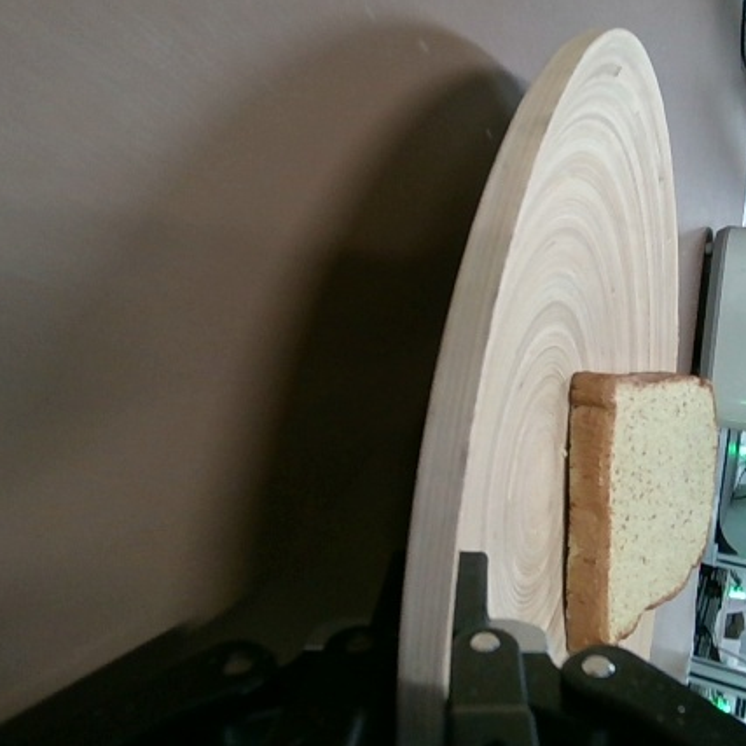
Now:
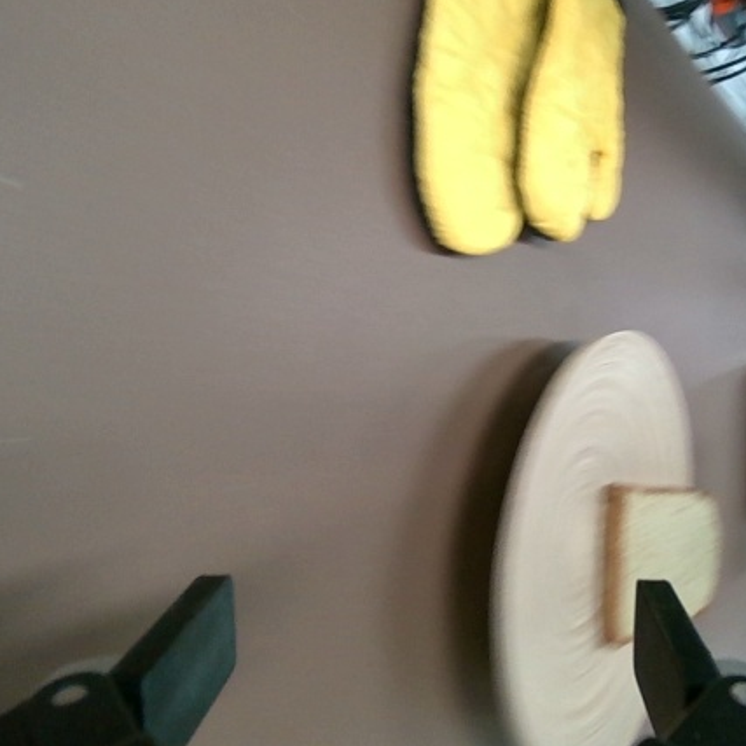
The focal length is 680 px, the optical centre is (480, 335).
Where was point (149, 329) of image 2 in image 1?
out of view
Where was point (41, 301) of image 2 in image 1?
out of view
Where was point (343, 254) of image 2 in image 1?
out of view
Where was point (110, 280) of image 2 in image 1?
out of view
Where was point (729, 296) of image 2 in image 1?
[699, 129]
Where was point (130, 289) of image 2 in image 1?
out of view
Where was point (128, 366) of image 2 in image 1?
out of view
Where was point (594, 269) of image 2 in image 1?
out of view
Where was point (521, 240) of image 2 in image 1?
out of view
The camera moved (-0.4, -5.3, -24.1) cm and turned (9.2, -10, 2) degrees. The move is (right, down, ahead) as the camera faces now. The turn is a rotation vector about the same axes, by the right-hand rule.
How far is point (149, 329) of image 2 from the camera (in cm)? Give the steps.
Match in image 1: out of view, so can't triangulate
Estimated depth ≈ 22.8 cm
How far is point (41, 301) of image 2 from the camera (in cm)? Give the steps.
Match in image 1: out of view, so can't triangulate
Estimated depth ≈ 20.0 cm
